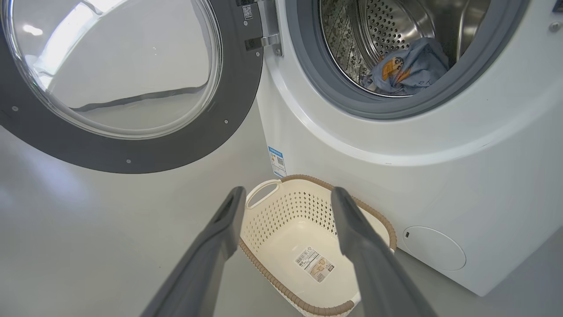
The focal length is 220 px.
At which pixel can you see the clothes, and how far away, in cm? 409,65, 42 centimeters
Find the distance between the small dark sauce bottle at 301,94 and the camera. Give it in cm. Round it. no small dark sauce bottle visible
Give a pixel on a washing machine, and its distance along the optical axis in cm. 440,167, 30 centimeters
